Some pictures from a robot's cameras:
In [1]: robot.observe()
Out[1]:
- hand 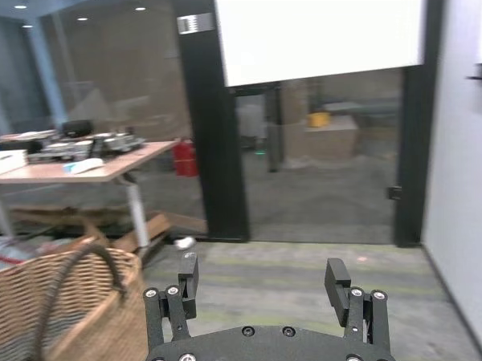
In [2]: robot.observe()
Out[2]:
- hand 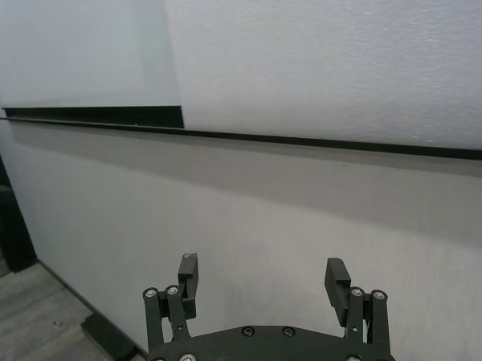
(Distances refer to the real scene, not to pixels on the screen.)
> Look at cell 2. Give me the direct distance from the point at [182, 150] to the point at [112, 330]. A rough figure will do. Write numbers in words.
One hundred eighteen centimetres
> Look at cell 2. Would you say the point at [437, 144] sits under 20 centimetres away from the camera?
No
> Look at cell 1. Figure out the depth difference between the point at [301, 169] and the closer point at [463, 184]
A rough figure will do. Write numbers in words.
Sixty centimetres
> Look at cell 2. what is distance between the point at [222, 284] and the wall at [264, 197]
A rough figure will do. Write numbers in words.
Twenty-six centimetres
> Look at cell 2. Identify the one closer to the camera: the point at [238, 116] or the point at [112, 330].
The point at [238, 116]
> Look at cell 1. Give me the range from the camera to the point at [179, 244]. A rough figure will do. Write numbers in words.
Two hundred fourteen centimetres
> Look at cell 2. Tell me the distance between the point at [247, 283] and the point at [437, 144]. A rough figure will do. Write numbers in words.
Forty-four centimetres
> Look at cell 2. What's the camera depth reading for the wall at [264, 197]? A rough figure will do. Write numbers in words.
Fifty-seven centimetres
